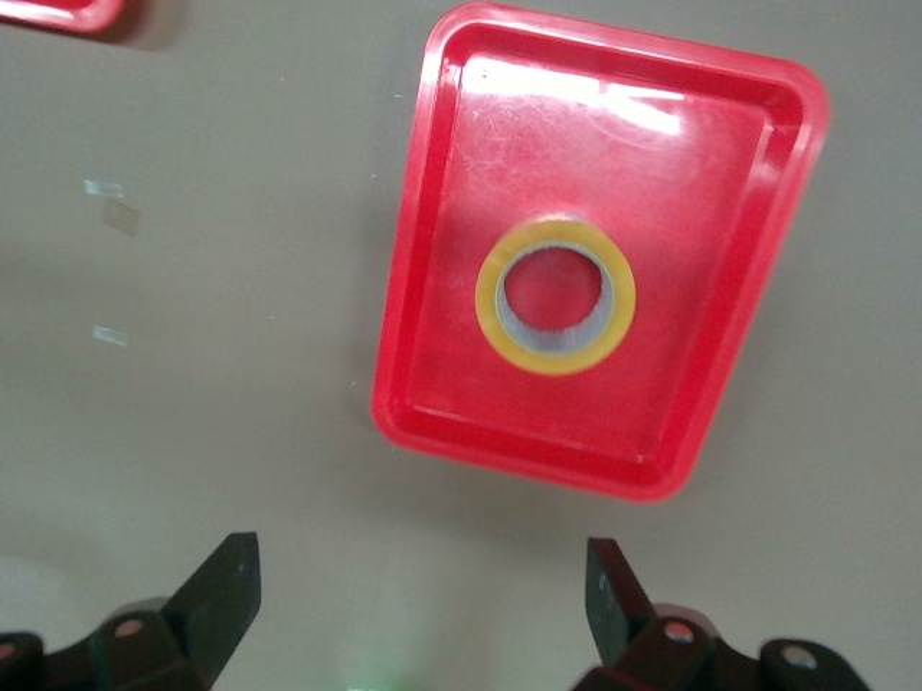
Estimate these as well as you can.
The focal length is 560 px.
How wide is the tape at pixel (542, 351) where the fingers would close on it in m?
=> 0.112
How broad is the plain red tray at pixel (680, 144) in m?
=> 0.264
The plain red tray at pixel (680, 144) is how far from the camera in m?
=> 0.391
